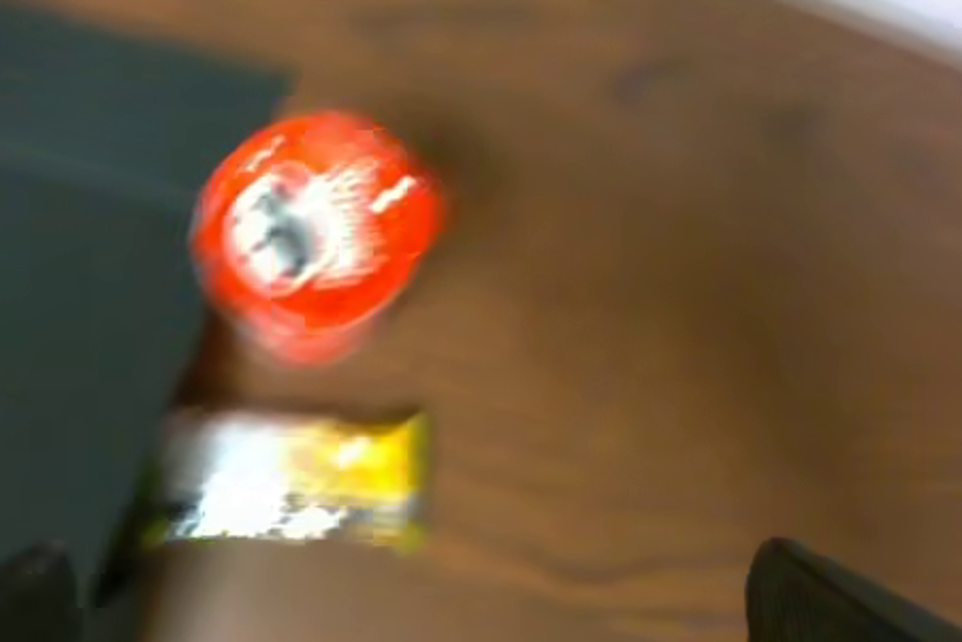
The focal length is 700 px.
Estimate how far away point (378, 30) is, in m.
0.345
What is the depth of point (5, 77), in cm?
31.6
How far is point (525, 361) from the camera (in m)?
0.330
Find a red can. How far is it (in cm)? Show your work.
Position in the image: (314, 233)
Endpoints: (226, 160), (395, 297)
Size in the image = √((395 − 226)² + (297 − 160)²) = 218 px
Physical size ≈ 7.1 cm
Depth = focal length × physical size / size in the image = 700 × 7.1 / 218 = 22.8 cm
